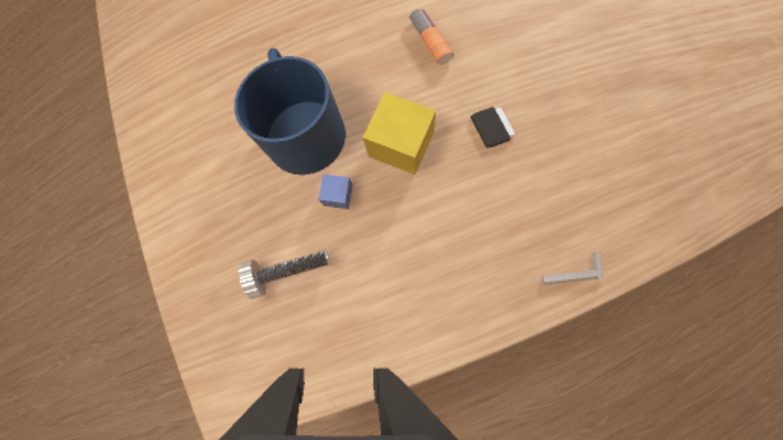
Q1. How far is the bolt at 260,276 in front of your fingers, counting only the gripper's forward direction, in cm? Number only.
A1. 24.7

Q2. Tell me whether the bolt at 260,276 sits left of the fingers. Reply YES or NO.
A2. YES.

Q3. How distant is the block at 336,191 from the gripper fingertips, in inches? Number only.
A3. 10.6

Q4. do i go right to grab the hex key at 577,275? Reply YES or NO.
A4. YES.

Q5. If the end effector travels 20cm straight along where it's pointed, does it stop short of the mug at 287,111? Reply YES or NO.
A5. YES.

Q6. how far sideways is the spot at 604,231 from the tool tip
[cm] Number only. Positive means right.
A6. 27.6

